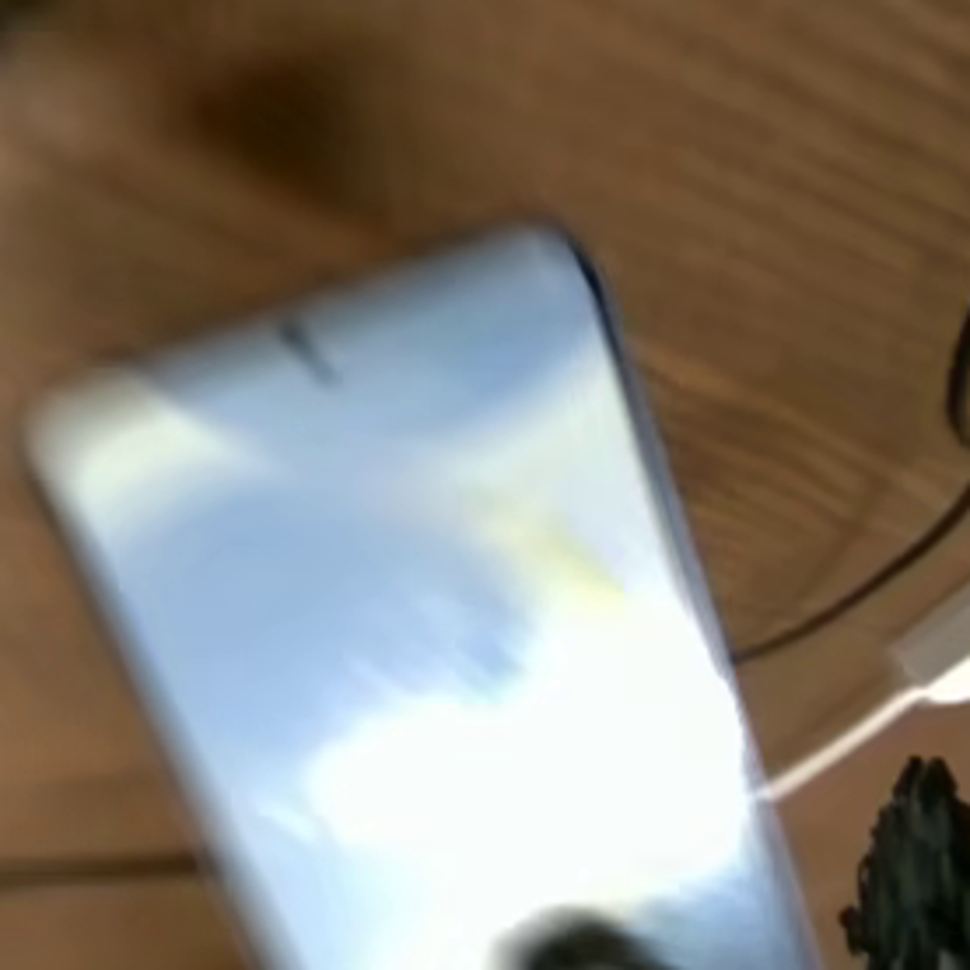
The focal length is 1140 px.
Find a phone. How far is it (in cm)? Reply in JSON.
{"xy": [362, 492], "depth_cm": 14.4}
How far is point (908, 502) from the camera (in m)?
0.373
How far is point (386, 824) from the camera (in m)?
0.159
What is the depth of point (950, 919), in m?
0.087
